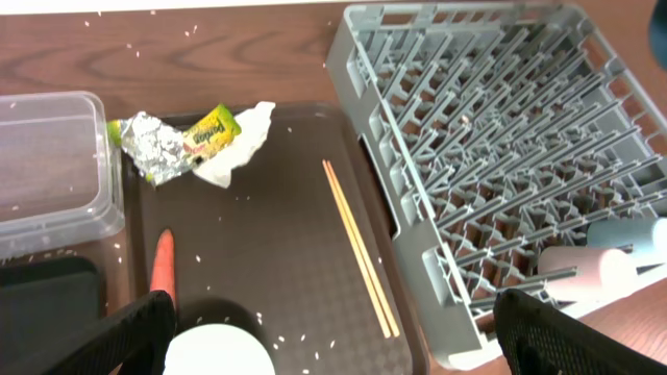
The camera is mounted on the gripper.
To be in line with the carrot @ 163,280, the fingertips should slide 18.0 cm left.
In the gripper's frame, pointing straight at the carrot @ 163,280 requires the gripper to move down.
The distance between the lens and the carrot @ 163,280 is 35.0 cm.
